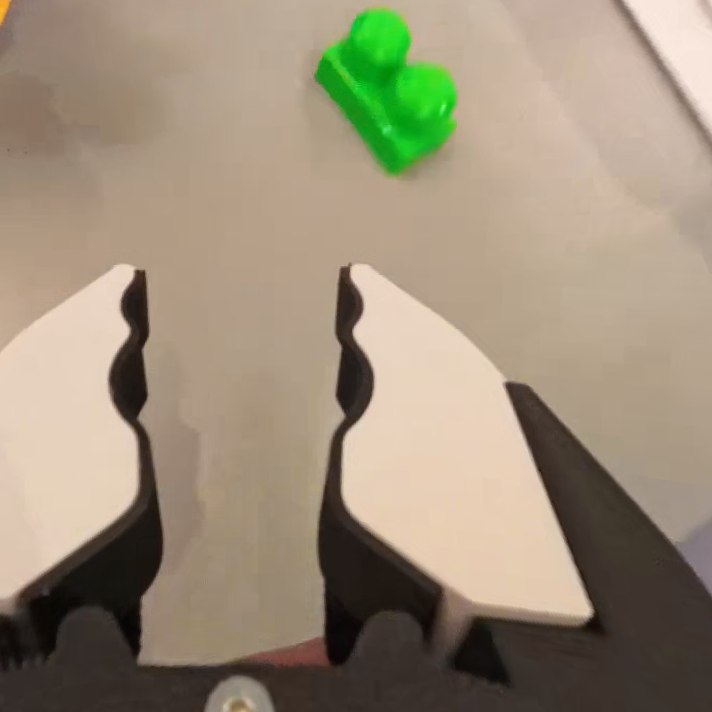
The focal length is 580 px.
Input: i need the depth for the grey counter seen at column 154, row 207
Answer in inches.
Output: 9.3
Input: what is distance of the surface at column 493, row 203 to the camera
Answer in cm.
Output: 28.9
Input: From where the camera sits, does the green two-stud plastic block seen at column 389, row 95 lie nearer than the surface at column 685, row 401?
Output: Yes.
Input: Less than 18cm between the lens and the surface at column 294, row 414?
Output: No.
